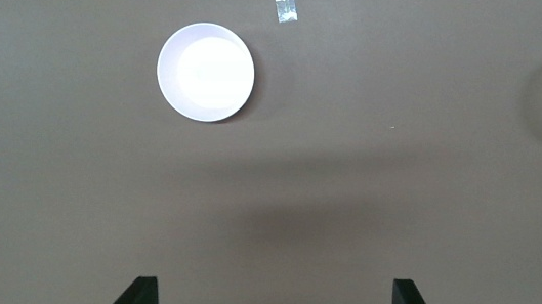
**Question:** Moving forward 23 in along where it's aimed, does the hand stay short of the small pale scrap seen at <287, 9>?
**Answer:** No

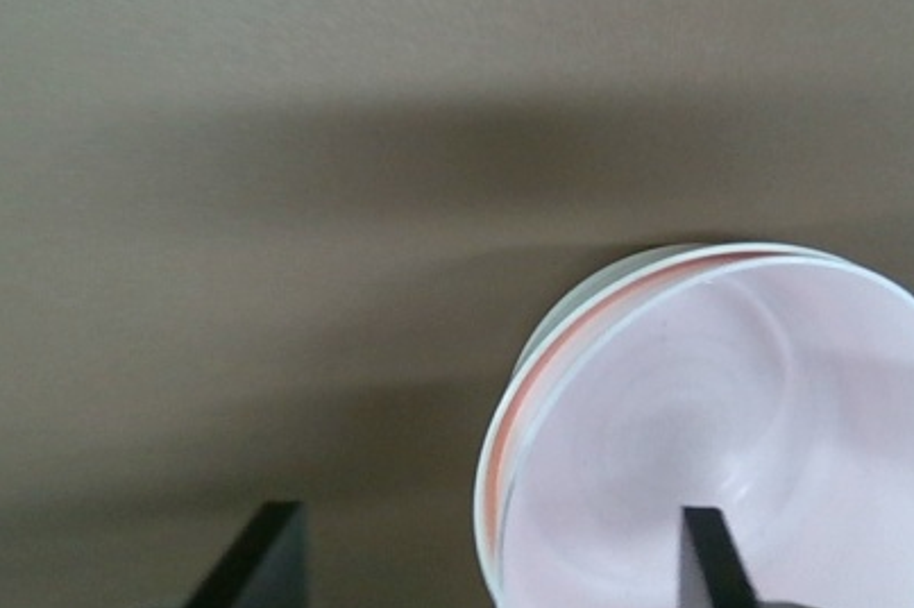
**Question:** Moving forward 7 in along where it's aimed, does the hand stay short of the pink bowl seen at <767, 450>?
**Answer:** No

